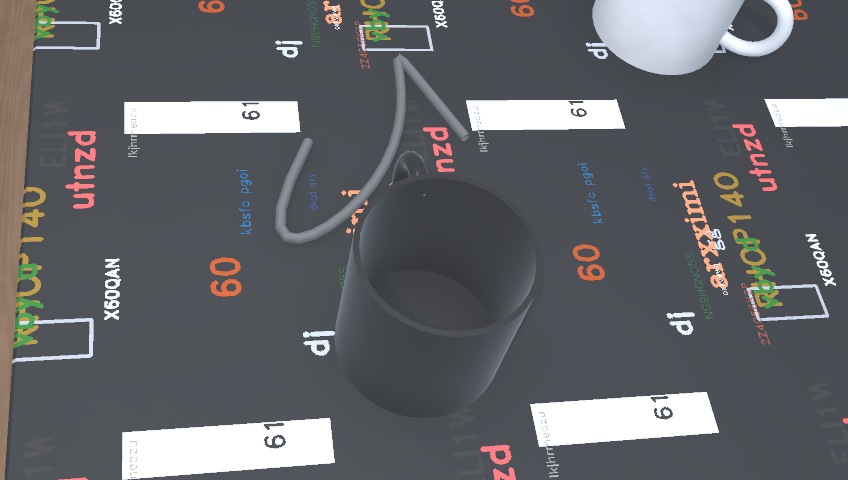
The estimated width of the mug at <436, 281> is 3.4 in.
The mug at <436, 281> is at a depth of 23.4 in.
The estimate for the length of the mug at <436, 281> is 5.0 in.
